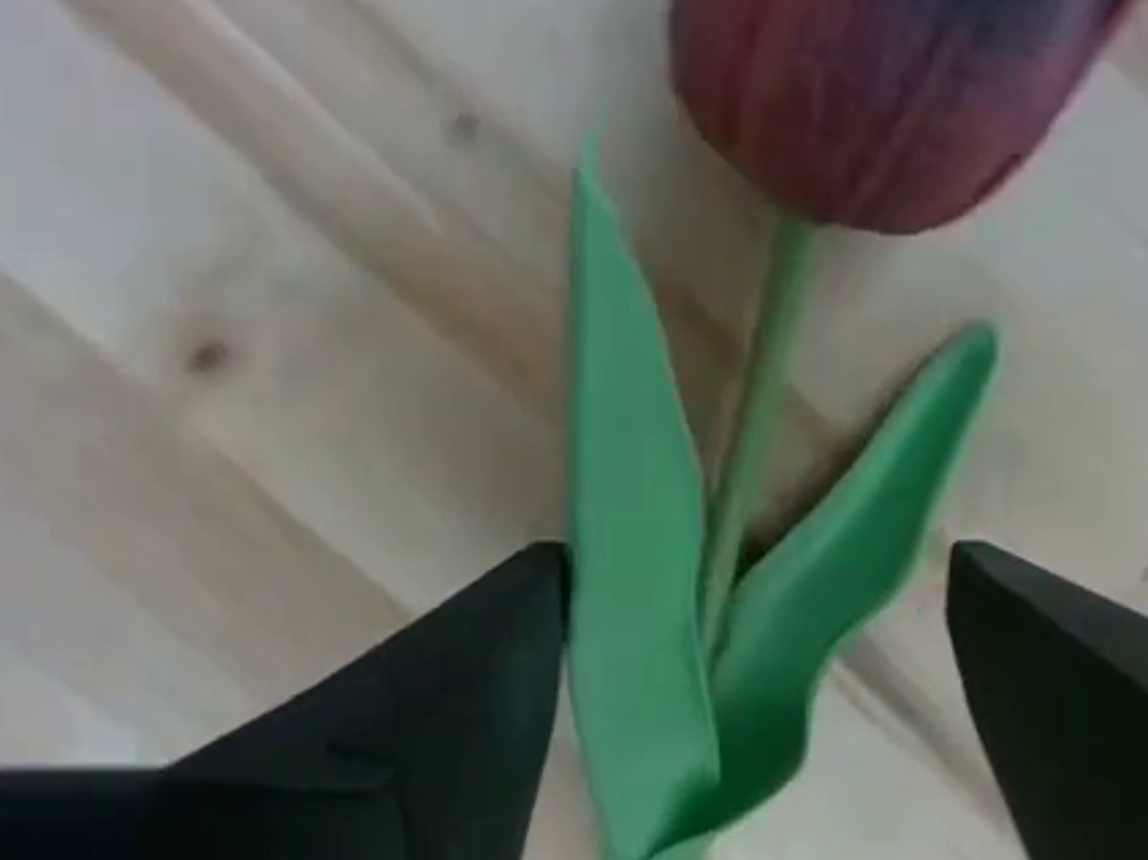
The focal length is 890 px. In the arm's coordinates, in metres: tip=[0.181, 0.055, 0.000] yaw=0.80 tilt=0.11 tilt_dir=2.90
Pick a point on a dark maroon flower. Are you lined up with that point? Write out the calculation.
Dark maroon flower: at (877, 66)
Where the gripper would land: (779, 562)
Offset right in the image ≈ 0.006 m
Offset up in the image ≈ 0.057 m
Image right, in the arm's axes = (cos(yaw), sin(yaw)) = (cos(0.80), sin(0.80)) = (0.697, 0.717)
Image up, in the arm's axes = (-sin(yaw), cos(yaw)) = (-0.717, 0.697)
Move = offset right × image right + offset up × image up = 0.006 × (0.697, 0.717) + 0.057 × (-0.717, 0.697) = (-0.037, 0.044) m
Goal = tip + move = (0.181, 0.055) + (-0.037, 0.044) = (0.144, 0.099) m
Length of the move = √((-0.037)² + 0.044²) = 0.057 m
Lined up (within 0.02 m)? 0.057 ≥ 0.02, so no
